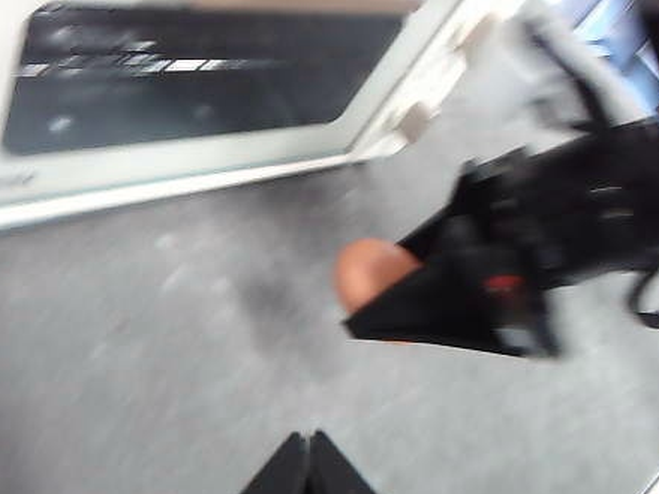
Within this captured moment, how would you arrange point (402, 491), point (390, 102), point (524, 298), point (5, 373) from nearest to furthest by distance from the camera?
point (524, 298), point (5, 373), point (402, 491), point (390, 102)

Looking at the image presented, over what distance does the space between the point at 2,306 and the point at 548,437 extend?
1.219 ft

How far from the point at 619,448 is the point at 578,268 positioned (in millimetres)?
286

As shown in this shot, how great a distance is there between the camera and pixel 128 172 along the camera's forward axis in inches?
14.67

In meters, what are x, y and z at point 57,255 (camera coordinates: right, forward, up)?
(-0.152, 0.377, -0.005)

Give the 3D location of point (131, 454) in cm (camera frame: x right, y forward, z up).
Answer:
(-9.8, 33.0, -10.3)

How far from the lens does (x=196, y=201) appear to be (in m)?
0.455

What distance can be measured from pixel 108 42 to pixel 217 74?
0.229 feet

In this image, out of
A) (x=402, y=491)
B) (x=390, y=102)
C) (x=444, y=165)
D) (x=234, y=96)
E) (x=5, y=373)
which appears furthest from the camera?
(x=444, y=165)

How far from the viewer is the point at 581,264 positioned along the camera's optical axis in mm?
299

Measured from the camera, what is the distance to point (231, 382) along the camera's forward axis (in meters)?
0.384

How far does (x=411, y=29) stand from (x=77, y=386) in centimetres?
27.7

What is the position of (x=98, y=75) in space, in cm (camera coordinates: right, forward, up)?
(-10.0, 29.6, 7.4)

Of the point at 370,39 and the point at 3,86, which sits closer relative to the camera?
the point at 3,86

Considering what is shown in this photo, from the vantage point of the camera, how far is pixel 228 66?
0.344 meters

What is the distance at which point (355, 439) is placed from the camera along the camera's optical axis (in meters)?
0.404

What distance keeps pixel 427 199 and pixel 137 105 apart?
1.048 ft

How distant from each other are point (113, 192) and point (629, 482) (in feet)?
1.372

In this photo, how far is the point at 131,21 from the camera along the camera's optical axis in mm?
281

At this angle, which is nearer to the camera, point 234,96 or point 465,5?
point 234,96

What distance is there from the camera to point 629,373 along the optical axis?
0.587 m

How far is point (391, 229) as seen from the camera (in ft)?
1.779

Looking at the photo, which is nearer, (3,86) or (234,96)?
(3,86)
